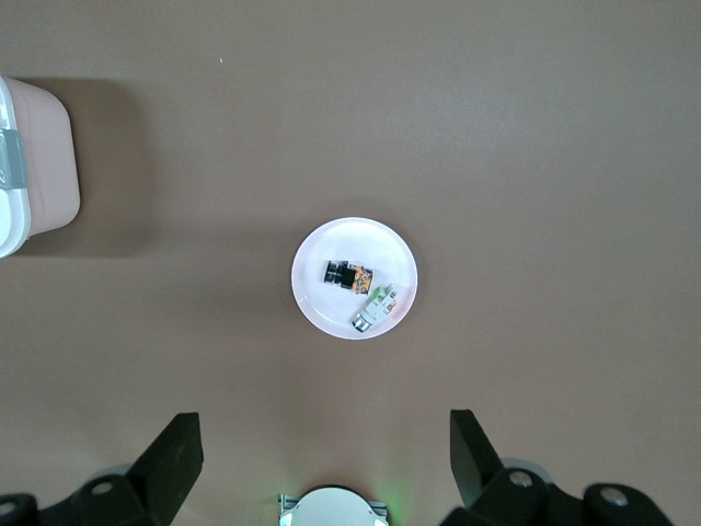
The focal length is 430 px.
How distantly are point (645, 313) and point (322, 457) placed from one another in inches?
21.85

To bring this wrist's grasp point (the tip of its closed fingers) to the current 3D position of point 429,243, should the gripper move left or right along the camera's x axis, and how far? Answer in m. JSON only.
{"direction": "right", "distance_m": 0.123}

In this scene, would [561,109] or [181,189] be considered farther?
[181,189]

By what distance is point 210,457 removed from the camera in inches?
28.56

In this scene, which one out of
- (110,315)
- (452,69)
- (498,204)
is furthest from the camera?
(110,315)

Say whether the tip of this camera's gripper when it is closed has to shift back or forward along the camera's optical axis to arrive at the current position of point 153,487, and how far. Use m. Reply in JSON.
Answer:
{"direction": "back", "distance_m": 0.048}

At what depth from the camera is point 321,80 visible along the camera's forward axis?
22.70 inches

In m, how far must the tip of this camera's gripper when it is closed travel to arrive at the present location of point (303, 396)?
0.550

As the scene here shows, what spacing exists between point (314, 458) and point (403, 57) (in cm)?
63.7

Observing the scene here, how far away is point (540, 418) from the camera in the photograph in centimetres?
67.3

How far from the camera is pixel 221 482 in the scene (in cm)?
73.6

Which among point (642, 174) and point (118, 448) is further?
point (118, 448)

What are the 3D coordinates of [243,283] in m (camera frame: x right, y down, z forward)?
(-0.167, 0.028, 0.650)

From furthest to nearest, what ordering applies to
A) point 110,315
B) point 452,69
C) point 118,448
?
point 118,448
point 110,315
point 452,69

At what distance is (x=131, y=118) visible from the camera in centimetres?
60.2

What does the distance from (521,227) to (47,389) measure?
81.3cm

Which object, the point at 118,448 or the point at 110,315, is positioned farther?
the point at 118,448

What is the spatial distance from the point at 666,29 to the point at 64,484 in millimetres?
1176

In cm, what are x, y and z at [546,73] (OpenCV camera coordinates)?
(25.6, -25.3, 55.8)

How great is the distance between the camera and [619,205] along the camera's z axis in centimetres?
59.1

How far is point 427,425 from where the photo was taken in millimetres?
687

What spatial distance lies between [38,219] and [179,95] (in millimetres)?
244

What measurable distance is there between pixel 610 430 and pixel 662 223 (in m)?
0.333

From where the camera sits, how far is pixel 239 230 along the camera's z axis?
63.1cm

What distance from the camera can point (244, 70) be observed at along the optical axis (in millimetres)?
579

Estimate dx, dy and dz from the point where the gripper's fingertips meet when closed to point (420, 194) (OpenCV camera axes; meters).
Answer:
(0.106, -0.160, 0.440)

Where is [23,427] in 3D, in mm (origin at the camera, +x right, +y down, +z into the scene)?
(-575, 285, 733)
